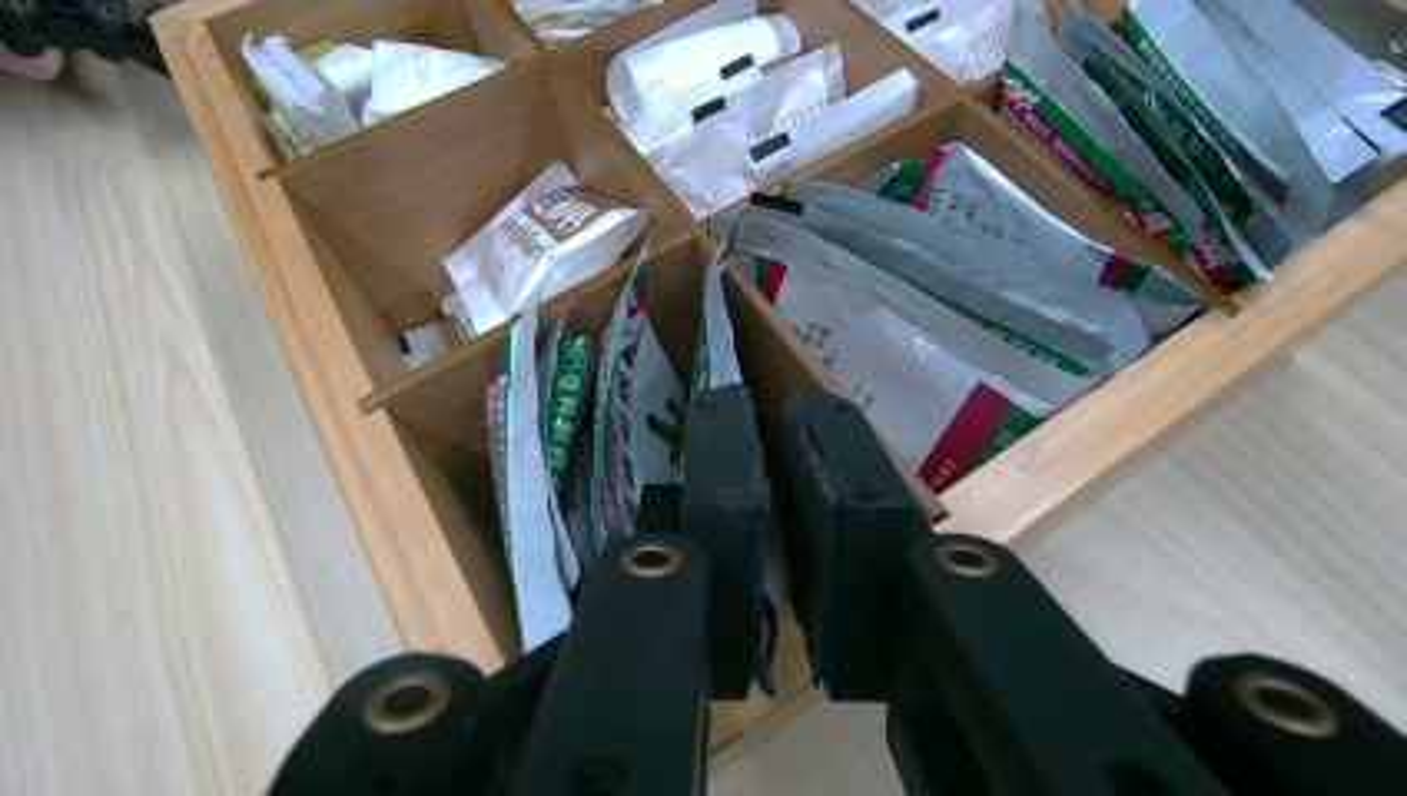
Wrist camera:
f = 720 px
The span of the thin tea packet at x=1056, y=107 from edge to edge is 1.4 cm.
